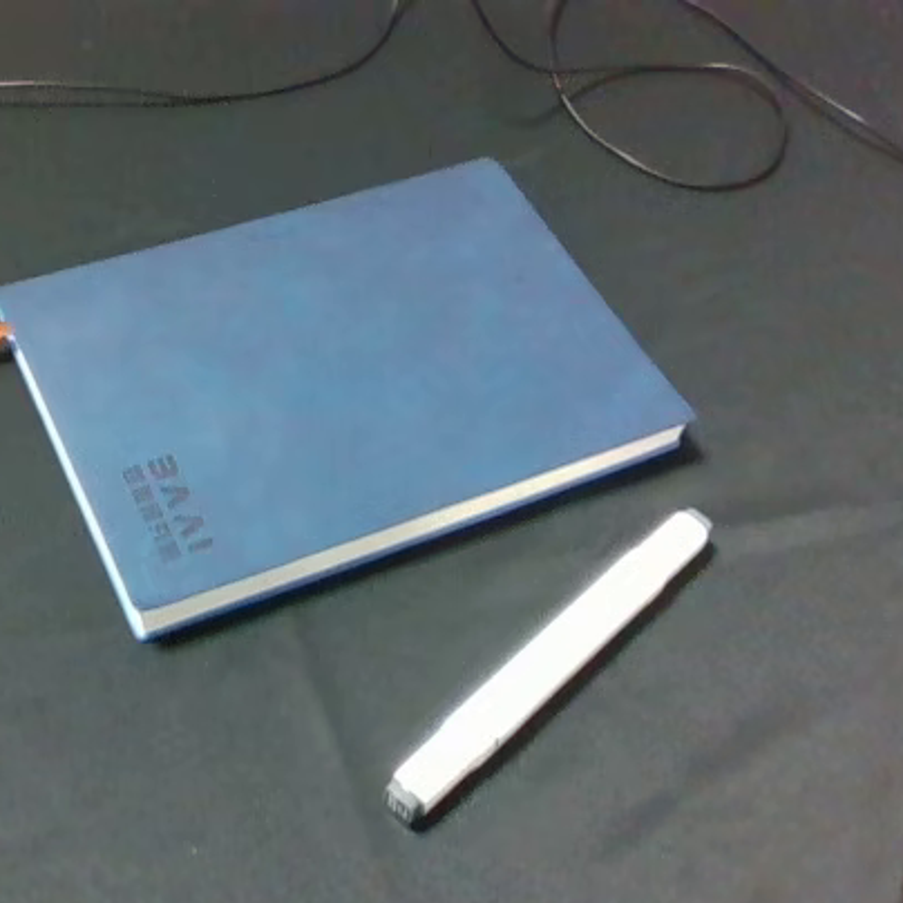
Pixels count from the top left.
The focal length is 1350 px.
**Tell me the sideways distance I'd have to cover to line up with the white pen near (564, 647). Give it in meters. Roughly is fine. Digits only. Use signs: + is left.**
-0.08

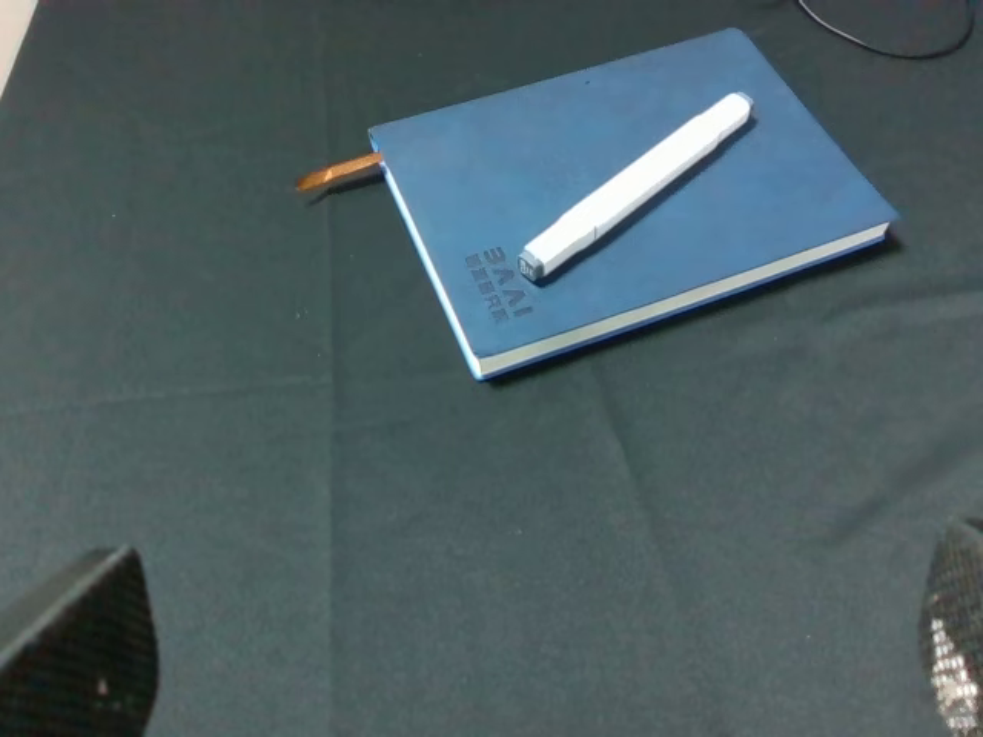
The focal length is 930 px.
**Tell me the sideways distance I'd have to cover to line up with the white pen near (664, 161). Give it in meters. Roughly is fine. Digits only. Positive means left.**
-0.07

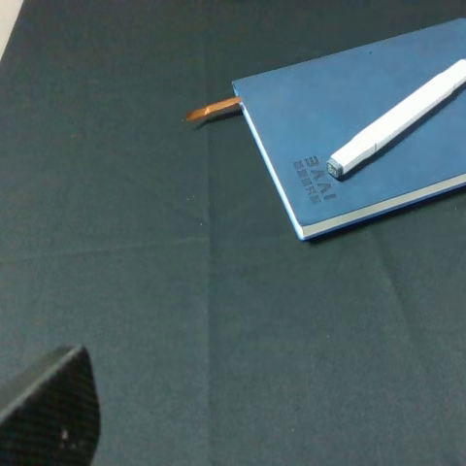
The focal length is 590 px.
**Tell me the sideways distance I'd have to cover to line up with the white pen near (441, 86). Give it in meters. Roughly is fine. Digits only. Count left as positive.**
-0.09

